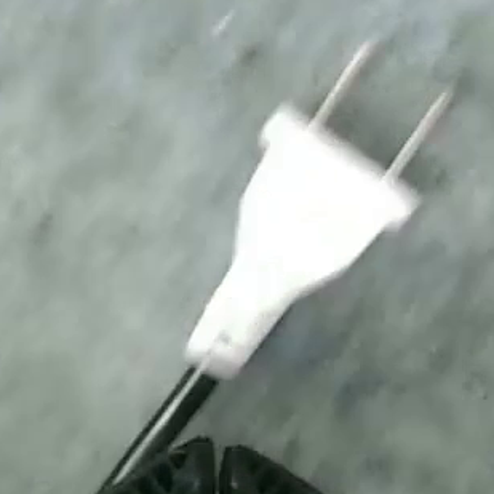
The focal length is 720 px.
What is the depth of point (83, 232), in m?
0.118
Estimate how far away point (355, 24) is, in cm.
10.7
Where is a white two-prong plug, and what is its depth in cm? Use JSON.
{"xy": [309, 223], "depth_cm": 10.2}
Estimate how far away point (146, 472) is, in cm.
11.3
